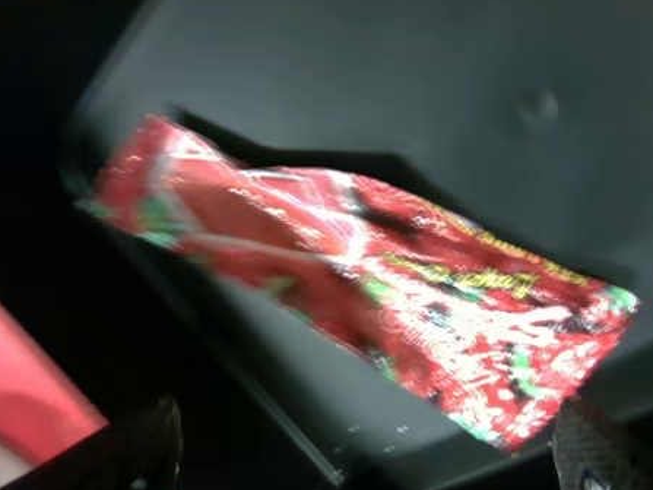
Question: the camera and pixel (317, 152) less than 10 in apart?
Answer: Yes

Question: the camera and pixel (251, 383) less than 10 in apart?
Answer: Yes

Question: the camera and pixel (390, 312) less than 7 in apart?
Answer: Yes

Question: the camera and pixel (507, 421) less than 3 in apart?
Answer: No

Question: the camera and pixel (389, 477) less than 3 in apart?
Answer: No

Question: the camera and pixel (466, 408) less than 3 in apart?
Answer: No

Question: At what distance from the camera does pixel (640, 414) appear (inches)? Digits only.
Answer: 4.6

